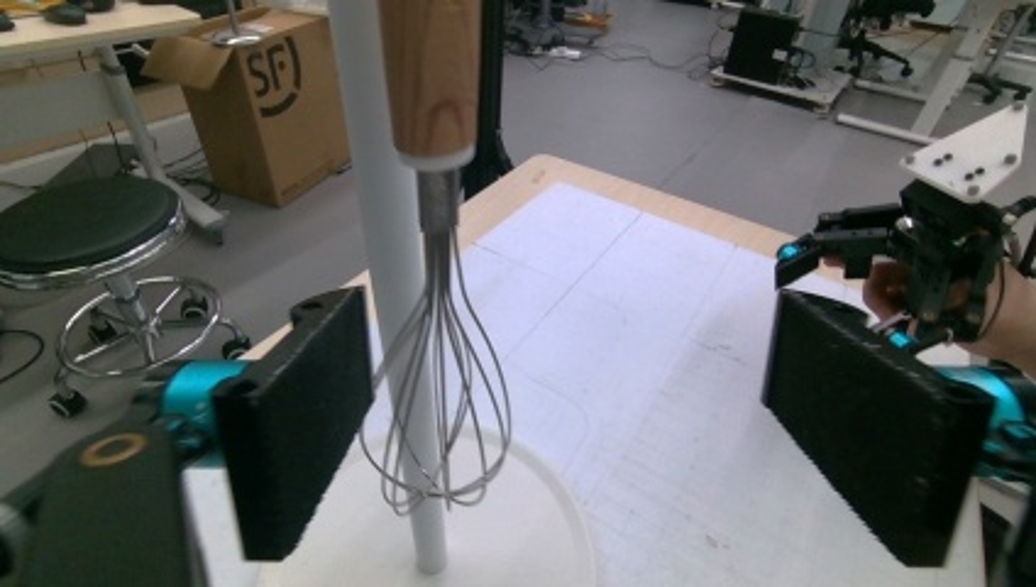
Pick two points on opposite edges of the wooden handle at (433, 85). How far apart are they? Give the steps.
Physical size ≈ 2.0 cm
Edges: (387, 85), (477, 85)
Apparent size = 477 - 387 = 90 px
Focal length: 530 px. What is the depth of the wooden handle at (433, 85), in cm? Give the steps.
Depth = focal length × physical size / apparent size = 530 × 2.0 / 90 = 11.8 cm
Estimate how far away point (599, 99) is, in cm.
282.1
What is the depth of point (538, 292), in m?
0.56
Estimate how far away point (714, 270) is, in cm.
61.3
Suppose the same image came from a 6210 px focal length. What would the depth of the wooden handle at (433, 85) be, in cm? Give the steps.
Depth = focal length × physical size / apparent size = 6210 × 2.0 / 90 = 138.0 cm
